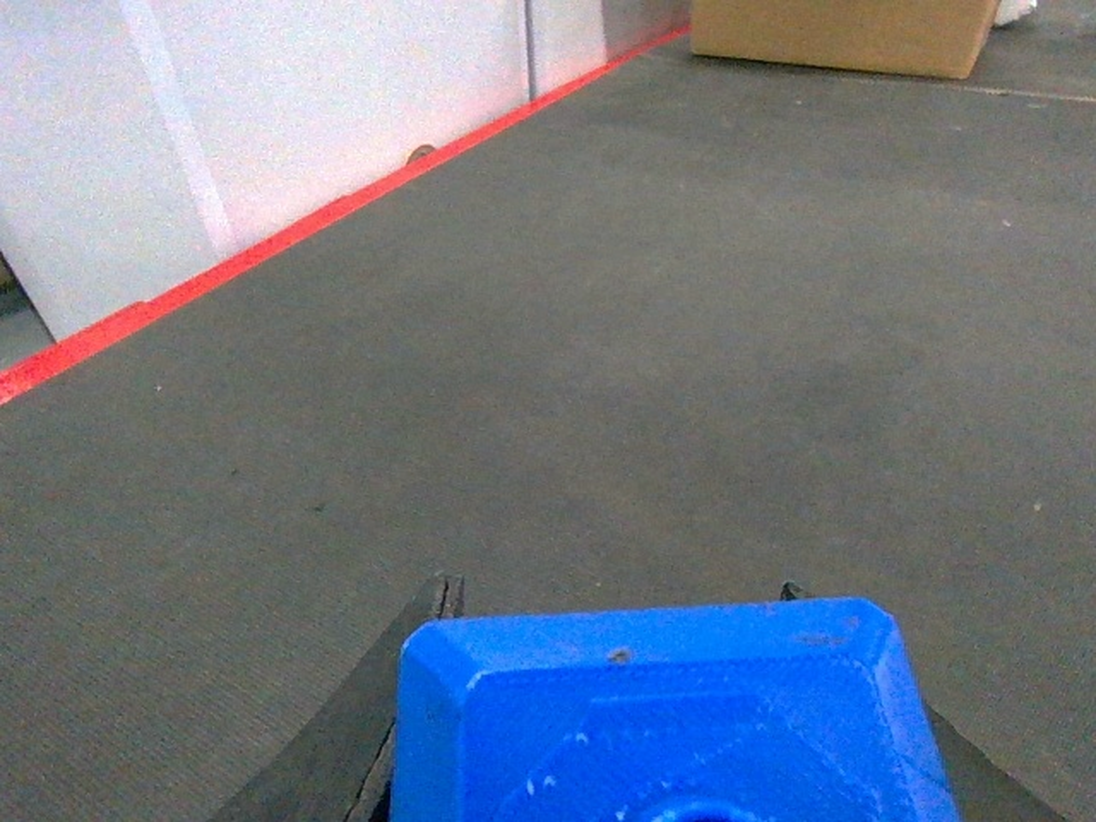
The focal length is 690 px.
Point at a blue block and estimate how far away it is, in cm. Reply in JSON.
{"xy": [778, 711], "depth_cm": 5.9}
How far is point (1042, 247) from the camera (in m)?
0.633
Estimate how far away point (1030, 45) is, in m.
1.234
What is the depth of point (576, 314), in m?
0.564
